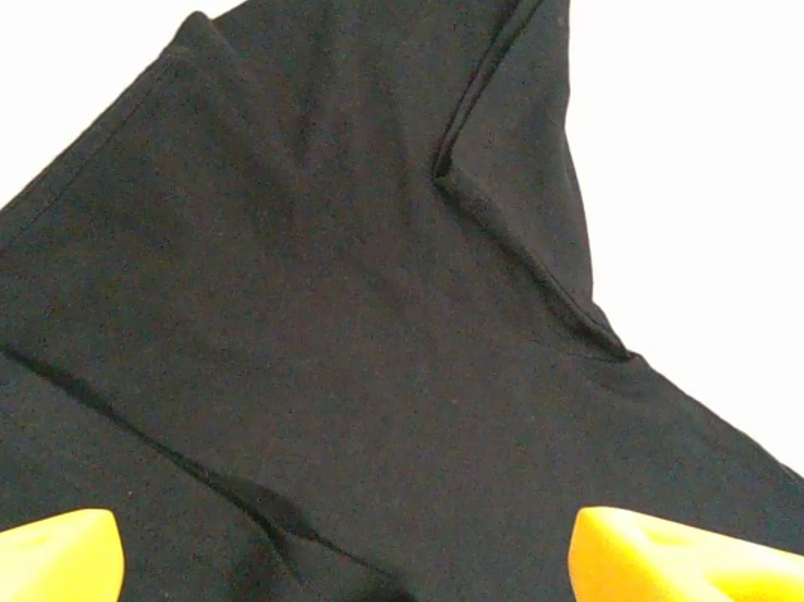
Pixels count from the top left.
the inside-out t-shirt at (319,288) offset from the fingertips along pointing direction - 14cm
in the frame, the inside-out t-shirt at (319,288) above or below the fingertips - above
